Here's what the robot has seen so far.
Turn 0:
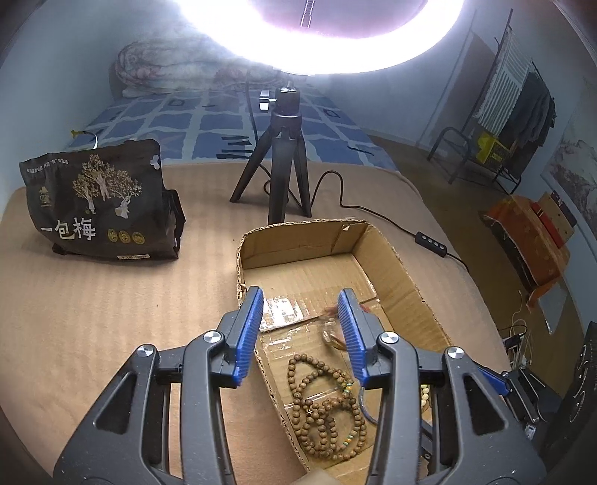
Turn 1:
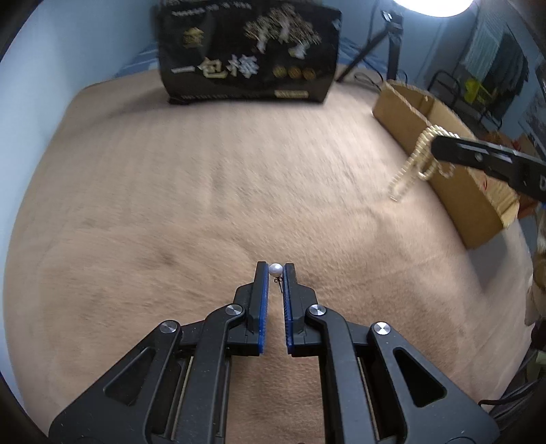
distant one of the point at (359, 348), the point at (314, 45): point at (314, 45)
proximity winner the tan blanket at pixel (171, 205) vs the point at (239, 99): tan blanket at pixel (171, 205)
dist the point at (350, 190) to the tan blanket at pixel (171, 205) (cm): 16.2
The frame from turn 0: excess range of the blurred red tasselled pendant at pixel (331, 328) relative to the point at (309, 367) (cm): 3.3
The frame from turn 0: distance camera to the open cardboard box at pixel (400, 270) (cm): 24.5
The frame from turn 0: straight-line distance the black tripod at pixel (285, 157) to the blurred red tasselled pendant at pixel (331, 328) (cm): 18.8
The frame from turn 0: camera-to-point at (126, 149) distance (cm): 15.2
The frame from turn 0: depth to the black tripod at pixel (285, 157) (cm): 22.5
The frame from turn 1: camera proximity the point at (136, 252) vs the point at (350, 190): point at (136, 252)
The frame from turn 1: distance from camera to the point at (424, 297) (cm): 14.1
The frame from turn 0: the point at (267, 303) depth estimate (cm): 23.6
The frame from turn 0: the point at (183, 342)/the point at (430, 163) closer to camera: point at (183, 342)
